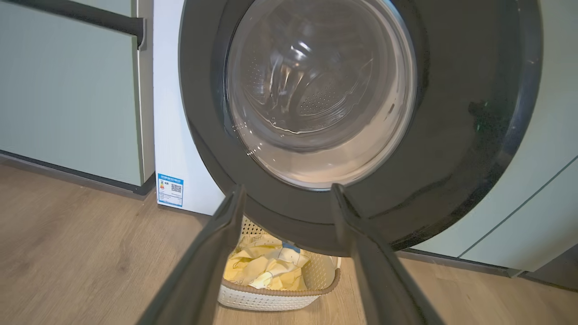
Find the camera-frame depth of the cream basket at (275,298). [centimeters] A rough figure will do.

About 44 cm

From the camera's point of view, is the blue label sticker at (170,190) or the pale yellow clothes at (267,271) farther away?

The blue label sticker

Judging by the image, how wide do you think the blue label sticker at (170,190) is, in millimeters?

About 73 mm

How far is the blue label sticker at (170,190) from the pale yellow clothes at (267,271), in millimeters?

About 356 mm

